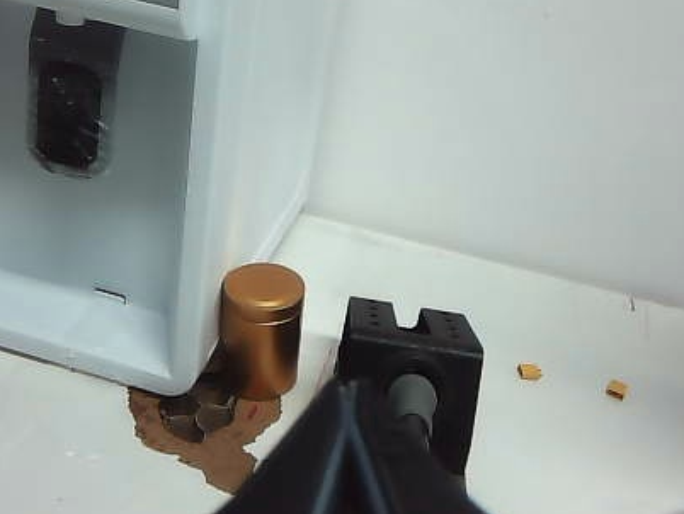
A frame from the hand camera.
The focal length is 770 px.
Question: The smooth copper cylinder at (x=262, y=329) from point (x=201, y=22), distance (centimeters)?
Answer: 17.3

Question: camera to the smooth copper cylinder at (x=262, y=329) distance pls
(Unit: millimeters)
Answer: 423

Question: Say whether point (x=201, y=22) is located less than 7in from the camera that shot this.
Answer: no

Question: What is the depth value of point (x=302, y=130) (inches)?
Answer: 21.2

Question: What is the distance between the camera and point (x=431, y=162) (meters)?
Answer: 0.605

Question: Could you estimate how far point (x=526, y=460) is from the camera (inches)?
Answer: 17.5

